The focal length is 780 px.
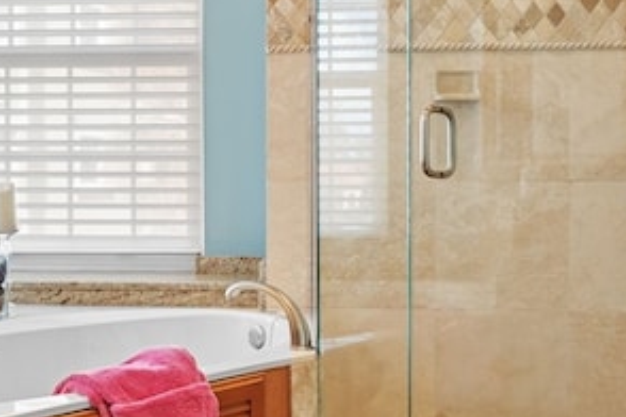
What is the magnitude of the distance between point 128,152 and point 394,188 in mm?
1147

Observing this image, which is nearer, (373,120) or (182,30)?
(373,120)

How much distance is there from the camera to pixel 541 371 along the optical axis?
2620mm

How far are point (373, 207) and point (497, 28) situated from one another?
0.71m

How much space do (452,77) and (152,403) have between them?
1.43 metres

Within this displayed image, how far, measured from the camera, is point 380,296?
8.13ft

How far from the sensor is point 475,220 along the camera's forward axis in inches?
102

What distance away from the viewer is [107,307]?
2721 mm

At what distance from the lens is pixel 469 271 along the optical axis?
2.61m

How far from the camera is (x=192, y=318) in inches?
104

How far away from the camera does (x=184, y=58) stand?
305 cm

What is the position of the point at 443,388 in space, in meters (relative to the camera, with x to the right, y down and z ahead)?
(0.42, 0.58, 2.58)

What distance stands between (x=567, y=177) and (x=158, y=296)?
1432 millimetres

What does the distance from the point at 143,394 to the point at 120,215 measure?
138cm

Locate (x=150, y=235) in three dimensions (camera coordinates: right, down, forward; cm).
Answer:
(-65, 11, 306)

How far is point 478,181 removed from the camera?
258cm

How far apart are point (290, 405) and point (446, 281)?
0.73 metres

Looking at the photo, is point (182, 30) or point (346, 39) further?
point (182, 30)

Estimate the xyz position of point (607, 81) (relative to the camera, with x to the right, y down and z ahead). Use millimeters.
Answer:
(929, -404, 2575)

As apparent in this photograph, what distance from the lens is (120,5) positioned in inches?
119

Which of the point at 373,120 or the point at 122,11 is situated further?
the point at 122,11
